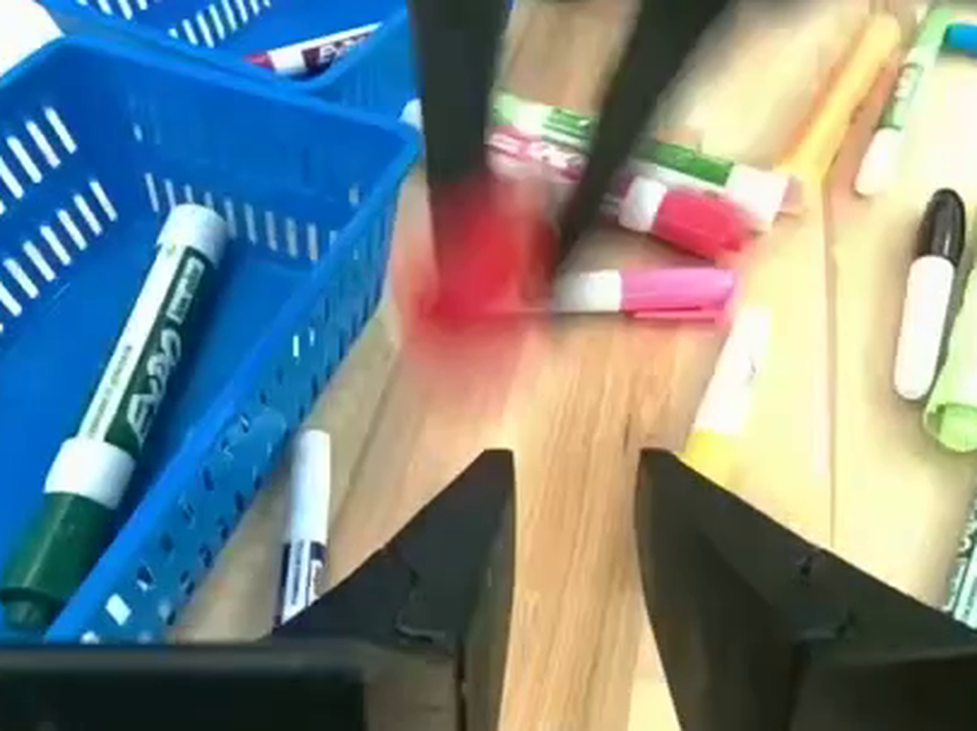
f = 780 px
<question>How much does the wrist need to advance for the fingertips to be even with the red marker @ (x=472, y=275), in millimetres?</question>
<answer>20 mm ahead.</answer>
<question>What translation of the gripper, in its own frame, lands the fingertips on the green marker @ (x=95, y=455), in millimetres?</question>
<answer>Go 106 mm to the left, 29 mm down and 64 mm forward.</answer>
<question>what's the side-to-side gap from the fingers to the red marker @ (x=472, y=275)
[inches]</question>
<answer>I'd say 0.6 in to the left.</answer>
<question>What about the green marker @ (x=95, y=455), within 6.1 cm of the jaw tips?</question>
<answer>No.</answer>
